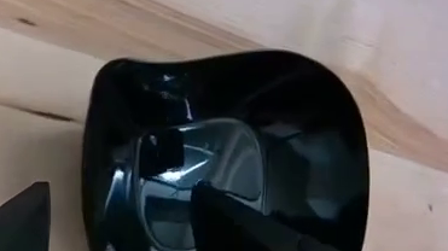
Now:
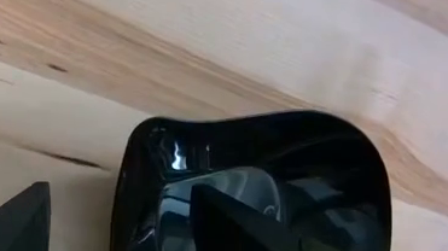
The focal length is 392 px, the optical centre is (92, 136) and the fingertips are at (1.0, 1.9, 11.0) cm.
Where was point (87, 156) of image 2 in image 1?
[60, 110]
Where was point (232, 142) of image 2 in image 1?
[203, 87]
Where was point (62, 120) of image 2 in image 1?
[33, 74]
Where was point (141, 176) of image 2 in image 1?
[110, 124]
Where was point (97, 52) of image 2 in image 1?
[67, 6]
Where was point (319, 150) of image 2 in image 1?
[291, 93]
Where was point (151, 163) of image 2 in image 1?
[120, 110]
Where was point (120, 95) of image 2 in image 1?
[91, 49]
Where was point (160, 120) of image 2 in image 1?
[124, 62]
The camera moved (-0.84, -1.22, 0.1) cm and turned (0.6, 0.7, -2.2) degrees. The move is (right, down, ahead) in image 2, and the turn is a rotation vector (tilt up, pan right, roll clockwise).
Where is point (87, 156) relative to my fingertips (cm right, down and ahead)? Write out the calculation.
In image 1: (60, 110)
Lens distortion: small
Corrected for the turn = (60, 110) rotated by (-0.6, -0.7, 2.2) degrees = (56, 113)
Shift in y = 113 - 156 = -43 px
Pixels from centre = 113 - 136 = -23 px
Depth = (focal length × move down - pixels from centre × move ahead) / shift = (392 × (-1.22) - (-23) × 0.1) / (-43) = (-478.24 - (-2.3)) / (-43) = -475.94 / (-43) = 11.1 cm
Right of the camera = (x - centre x) × depth / focal length = (87 - 92) × 11.1 / 392 = -0.1 cm
Down from the camera = (y - centre y) × depth / focal length = (156 - 136) × 11.1 / 392 = 0.6 cm
Offset = (right, down, depth) - fingertips = (-0.1, 0.6, 11.1) - (1.0, 1.9, 11.0) = (-1.1, -1.3, 0.1) cm
Would the fingertips close on that exact spot? maybe
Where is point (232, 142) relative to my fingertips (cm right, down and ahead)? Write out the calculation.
In image 1: (203, 87)
Lens distortion: small
Corrected for the turn = (203, 87) rotated by (-0.6, -0.7, 2.2) degrees = (199, 96)
Shift in y = 96 - 142 = -46 px
Pixels from centre = 96 - 136 = -40 px
Depth = (focal length × move down - pixels from centre × move ahead) / shift = (392 × (-1.22) - (-40) × 0.1) / (-46) = (-478.24 - (-4)) / (-46) = -474.24 / (-46) = 10.3 cm
Right of the camera = (x - centre x) × depth / focal length = (232 - 92) × 10.3 / 392 = 3.7 cm
Down from the camera = (y - centre y) × depth / focal length = (142 - 136) × 10.3 / 392 = 0.2 cm
Offset = (right, down, depth) - fingertips = (3.7, 0.2, 10.3) - (1.0, 1.9, 11.0) = (2.7, -1.7, -0.7) cm
Would the fingertips close on that exact spot? no
